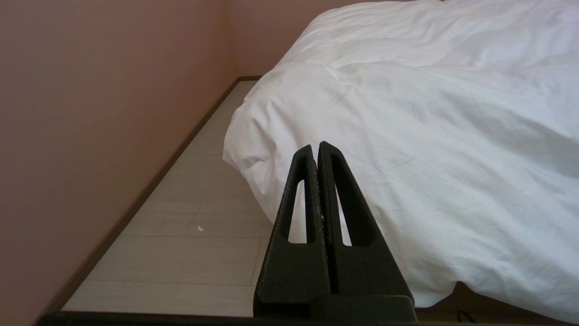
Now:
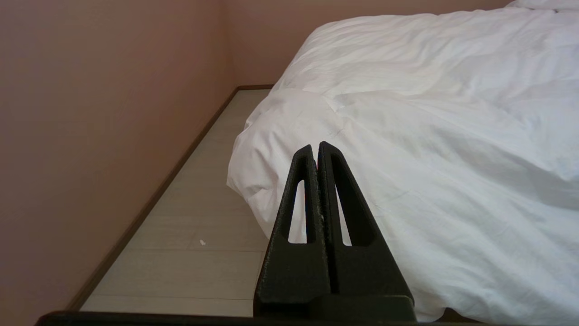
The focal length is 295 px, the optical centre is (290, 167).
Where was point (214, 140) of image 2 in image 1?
[214, 129]
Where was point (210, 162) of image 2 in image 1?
[209, 150]
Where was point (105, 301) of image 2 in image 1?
[100, 286]
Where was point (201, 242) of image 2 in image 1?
[199, 228]
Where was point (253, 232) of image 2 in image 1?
[252, 218]
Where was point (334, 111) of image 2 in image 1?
[337, 80]
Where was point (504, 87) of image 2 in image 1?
[517, 58]
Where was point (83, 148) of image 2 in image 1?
[77, 131]
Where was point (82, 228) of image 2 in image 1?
[75, 212]
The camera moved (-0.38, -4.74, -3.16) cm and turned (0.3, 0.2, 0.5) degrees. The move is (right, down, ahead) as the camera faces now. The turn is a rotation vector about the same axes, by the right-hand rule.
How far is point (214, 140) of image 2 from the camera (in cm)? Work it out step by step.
Match in image 1: (214, 129)
Lens distortion: small
Corrected for the turn = (214, 129) rotated by (-0.3, -0.2, -0.5) degrees = (213, 131)
Disparity in y = 131 − 140 = -9 px, too small to triangulate
Depth ≈ 164.6 cm
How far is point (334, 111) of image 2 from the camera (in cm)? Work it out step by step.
Match in image 1: (337, 80)
Lens distortion: small
Corrected for the turn = (337, 80) rotated by (-0.3, -0.2, -0.5) degrees = (335, 81)
Disparity in y = 81 − 111 = -30 px
Pixels from centre = 81 − 167 = -86 px
Depth = (focal length × move down − pixels from centre × move ahead) / disparity = (295 × (-4.74) − (-86) × (-3.16)) / (-30) = (-1398.3 − 271.76) / (-30) = -1670.06 / (-30) = 55.7 cm
